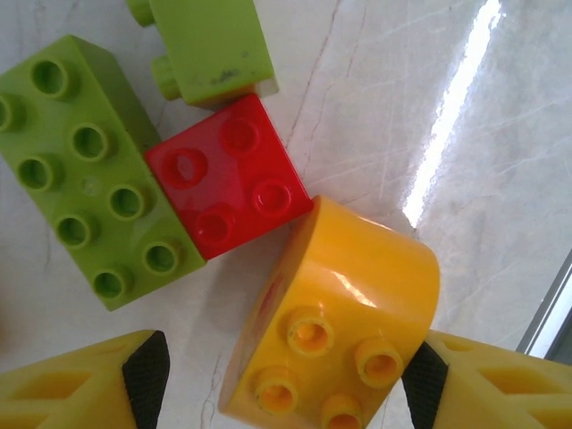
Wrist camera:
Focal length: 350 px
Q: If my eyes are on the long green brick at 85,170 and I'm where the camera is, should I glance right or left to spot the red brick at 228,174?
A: right
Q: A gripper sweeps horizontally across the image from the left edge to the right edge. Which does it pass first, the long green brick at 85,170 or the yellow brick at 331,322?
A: the long green brick
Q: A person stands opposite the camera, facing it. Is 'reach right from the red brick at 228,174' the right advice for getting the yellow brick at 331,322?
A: no
